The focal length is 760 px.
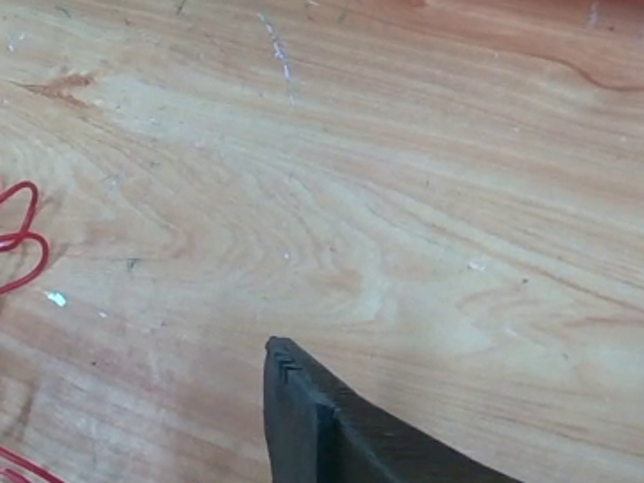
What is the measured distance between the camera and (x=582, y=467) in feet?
0.676

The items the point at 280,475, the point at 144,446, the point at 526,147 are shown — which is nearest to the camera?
the point at 280,475

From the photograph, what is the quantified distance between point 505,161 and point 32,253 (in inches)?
5.56

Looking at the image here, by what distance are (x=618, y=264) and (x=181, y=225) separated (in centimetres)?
11.9

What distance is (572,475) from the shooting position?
20.6 centimetres

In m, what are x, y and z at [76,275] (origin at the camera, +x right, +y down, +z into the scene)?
(-0.074, 0.010, 0.222)

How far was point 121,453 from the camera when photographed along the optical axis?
20.8 cm

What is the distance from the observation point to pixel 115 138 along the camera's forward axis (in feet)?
0.768

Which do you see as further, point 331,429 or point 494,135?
point 494,135

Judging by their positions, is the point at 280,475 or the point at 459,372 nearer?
the point at 280,475

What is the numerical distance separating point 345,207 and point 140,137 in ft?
0.221

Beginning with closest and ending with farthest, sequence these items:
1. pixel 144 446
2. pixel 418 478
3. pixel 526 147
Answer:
pixel 418 478 < pixel 144 446 < pixel 526 147

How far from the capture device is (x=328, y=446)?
0.096 metres

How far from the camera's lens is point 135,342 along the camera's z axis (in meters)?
0.216

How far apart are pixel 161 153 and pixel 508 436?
12.6 cm

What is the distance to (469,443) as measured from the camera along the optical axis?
0.208m

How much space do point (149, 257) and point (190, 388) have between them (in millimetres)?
41

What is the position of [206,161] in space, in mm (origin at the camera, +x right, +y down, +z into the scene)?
(-36, -24, 231)

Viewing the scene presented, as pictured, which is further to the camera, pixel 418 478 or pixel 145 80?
pixel 145 80

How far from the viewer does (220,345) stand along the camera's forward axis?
0.216 m

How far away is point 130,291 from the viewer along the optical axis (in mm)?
221

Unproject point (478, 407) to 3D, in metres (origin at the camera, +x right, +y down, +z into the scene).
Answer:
(0.039, 0.044, 0.210)

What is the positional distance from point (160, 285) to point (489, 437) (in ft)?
0.322
